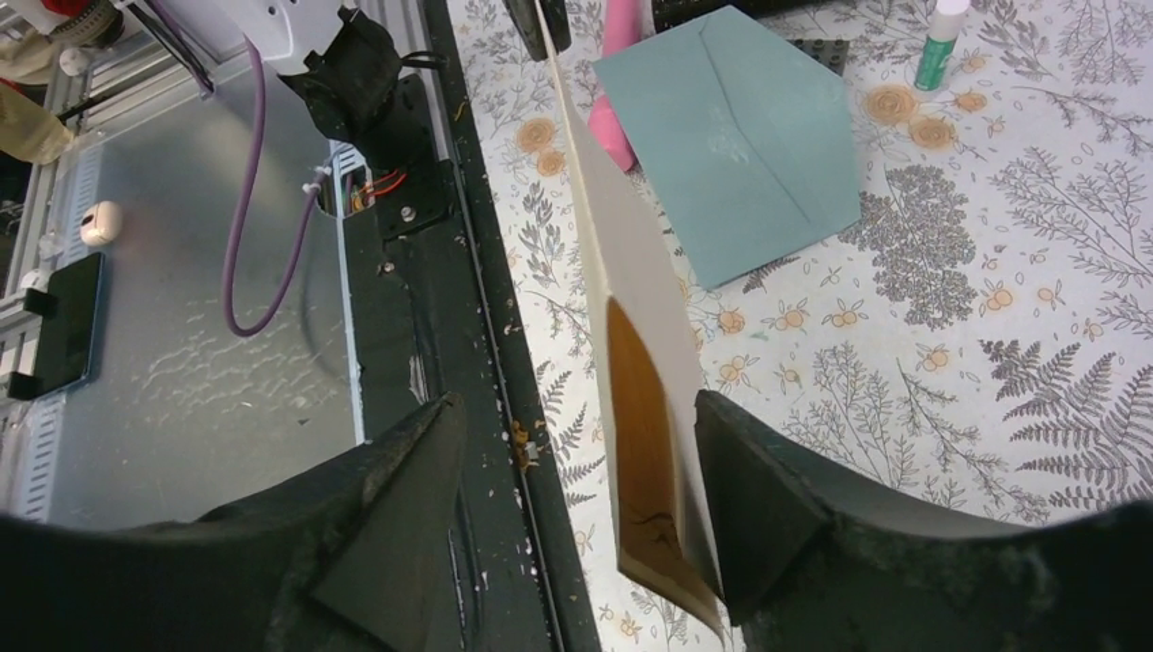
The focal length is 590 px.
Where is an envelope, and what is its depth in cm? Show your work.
Location: (730, 107)
Edges: (649, 179), (843, 88)
Apparent span = √((843 - 649)² + (179 - 88)²) = 214 px
True span ≈ 16.4 cm
Depth = focal length · true span / apparent span = 590 · 16.4 / 214 = 45.2 cm
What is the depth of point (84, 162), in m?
0.767
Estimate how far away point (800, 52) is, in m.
0.466
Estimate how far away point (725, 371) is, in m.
0.421
